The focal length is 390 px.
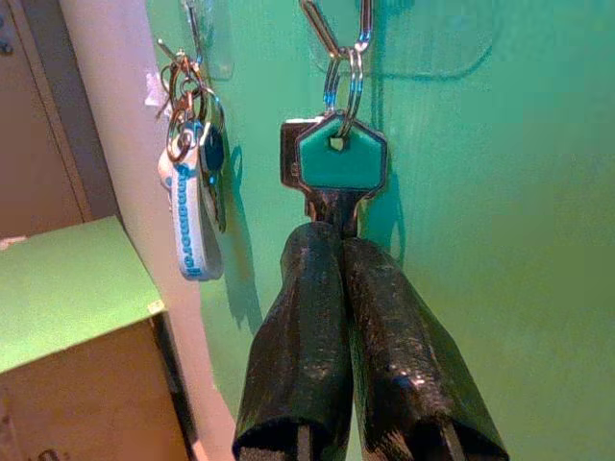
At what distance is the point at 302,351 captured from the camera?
0.060 m

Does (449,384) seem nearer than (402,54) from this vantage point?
Yes

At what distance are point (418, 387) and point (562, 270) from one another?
0.035m

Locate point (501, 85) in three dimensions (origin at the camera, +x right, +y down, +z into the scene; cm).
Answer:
(3.4, -2.5, 6.8)

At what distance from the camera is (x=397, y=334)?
6.4 cm

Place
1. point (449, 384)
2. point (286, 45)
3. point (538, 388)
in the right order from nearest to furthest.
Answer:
point (449, 384)
point (538, 388)
point (286, 45)

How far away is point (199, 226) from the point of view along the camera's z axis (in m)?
0.166

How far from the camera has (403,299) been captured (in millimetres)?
72

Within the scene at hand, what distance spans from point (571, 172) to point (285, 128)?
0.202 ft

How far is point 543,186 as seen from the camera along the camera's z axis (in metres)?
0.067

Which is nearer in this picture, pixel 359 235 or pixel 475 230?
pixel 475 230

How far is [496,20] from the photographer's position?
6.5 cm

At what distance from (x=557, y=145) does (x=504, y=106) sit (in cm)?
1.1

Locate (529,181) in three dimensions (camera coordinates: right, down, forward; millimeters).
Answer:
(40, -8, 69)

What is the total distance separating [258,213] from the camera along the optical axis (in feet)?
0.553

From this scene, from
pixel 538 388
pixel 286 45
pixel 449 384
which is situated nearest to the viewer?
pixel 449 384

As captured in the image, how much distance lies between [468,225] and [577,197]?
0.86 inches

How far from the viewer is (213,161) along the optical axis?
171 millimetres

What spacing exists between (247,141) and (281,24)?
0.171 feet

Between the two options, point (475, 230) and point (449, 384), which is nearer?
point (449, 384)

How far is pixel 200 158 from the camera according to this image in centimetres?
16.6

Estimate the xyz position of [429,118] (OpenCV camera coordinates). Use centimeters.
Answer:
(2.6, -2.3, 8.3)

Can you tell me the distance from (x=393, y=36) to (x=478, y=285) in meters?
0.057
